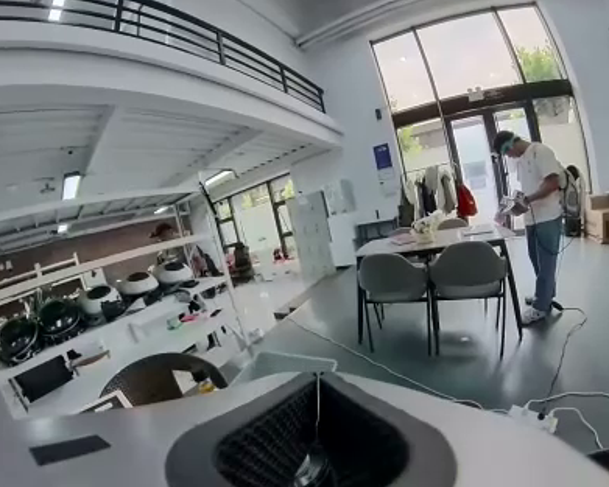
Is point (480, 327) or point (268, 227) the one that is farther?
point (268, 227)

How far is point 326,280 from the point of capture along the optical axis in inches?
164.03

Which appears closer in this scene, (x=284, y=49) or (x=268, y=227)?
(x=284, y=49)

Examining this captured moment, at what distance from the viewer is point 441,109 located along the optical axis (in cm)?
362.7

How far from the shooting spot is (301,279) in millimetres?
4911

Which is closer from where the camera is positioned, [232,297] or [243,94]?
[232,297]

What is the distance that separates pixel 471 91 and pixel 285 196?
4.498 metres

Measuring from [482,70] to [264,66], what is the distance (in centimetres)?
379.9

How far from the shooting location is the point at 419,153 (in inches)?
157.15

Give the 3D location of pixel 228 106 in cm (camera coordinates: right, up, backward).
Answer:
(-80.6, 143.9, -226.0)

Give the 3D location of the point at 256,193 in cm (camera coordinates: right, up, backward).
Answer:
(-125.2, 129.7, -603.5)

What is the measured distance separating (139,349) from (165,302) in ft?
2.004

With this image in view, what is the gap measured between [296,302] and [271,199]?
3.224 meters

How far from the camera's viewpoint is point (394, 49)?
3.827 meters

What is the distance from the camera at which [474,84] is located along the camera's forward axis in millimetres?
3223

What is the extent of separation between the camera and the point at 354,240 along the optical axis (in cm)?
445.5

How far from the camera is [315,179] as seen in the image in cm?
507.5

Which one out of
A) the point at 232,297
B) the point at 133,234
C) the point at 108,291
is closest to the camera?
the point at 108,291

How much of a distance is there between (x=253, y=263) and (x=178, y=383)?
5215 mm

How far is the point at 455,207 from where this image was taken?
11.599 feet

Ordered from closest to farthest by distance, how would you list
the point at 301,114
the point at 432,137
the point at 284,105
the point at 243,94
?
the point at 243,94 → the point at 284,105 → the point at 301,114 → the point at 432,137

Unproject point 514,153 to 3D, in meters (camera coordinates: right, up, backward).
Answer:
(1.558, 0.708, -1.344)

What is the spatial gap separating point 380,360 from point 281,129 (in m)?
3.050
